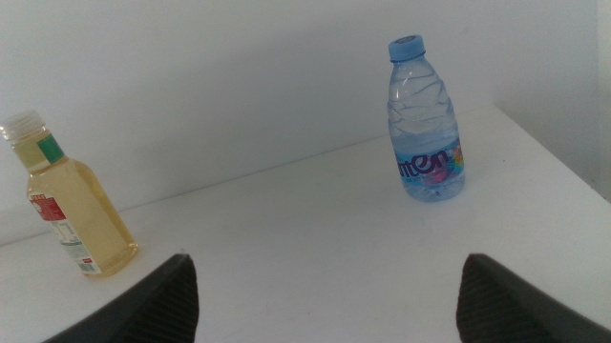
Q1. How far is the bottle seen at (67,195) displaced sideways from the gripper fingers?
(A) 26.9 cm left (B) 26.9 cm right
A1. A

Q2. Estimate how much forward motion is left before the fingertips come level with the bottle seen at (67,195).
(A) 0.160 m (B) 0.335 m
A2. B

